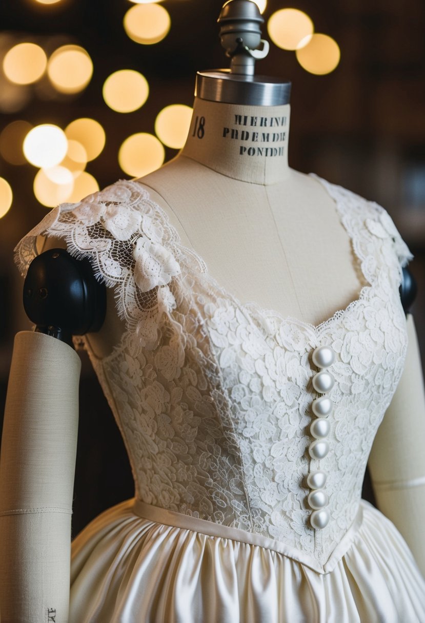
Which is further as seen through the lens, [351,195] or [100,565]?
[351,195]

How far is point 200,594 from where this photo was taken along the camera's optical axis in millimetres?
830

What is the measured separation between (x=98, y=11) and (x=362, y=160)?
59.0 inches

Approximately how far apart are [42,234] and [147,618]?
0.54 meters

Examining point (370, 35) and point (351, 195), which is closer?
point (351, 195)

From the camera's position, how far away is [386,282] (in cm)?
100

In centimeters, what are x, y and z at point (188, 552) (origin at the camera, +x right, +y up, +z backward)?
(-3, -33, -85)

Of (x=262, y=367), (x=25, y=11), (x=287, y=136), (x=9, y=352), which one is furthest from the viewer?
(x=9, y=352)

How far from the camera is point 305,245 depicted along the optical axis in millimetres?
997

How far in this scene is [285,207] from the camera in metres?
1.02

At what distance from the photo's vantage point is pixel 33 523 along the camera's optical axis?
0.80 metres

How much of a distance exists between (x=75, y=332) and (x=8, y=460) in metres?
0.19

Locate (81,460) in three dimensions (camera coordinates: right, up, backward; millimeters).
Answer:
(-564, -643, -2688)

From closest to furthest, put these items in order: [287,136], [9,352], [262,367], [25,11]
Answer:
[262,367]
[287,136]
[25,11]
[9,352]

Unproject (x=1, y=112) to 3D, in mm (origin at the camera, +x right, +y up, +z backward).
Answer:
(-1031, 975, -3047)

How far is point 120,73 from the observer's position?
277cm

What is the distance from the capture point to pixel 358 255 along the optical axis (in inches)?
40.3

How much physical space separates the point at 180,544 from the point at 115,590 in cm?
11

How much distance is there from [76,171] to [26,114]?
18.9 inches

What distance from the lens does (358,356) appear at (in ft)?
2.91

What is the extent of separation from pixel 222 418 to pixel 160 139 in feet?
7.36

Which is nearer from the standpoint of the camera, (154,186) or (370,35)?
(154,186)

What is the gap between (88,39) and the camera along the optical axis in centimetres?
303
